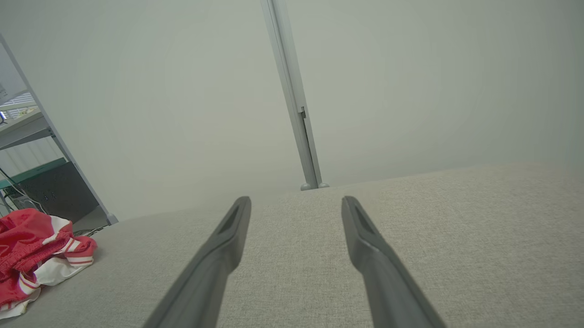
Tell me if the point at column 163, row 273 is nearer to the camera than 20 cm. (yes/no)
no
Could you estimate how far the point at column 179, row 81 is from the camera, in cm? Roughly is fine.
72
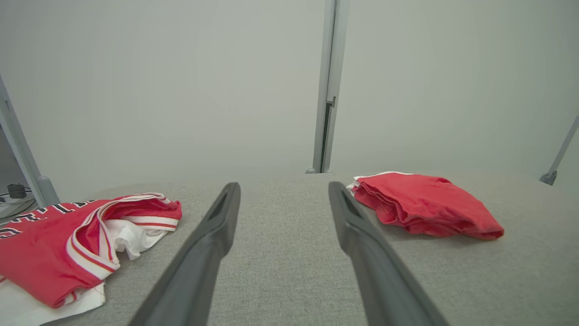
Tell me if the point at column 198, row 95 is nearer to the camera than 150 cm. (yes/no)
yes
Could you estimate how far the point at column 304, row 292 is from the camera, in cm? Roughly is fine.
23
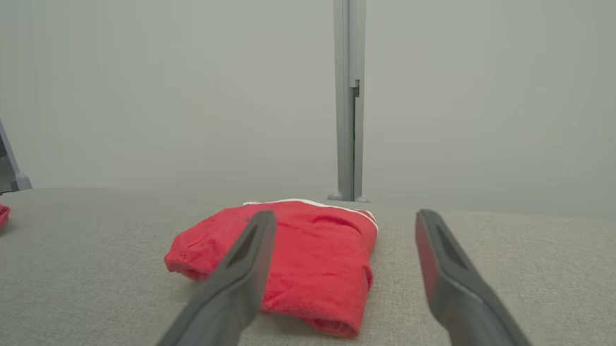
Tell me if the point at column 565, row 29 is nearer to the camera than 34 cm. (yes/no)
no
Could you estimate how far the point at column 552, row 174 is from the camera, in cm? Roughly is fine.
65
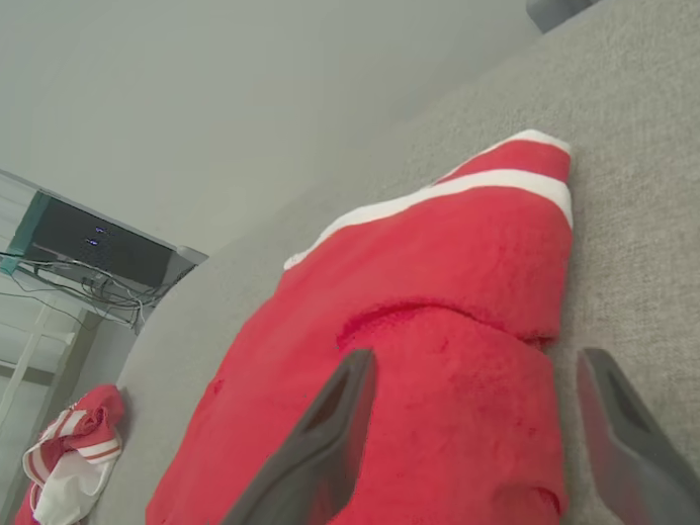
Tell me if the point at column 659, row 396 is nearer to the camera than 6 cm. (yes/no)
no
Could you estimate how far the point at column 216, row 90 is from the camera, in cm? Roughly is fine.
78
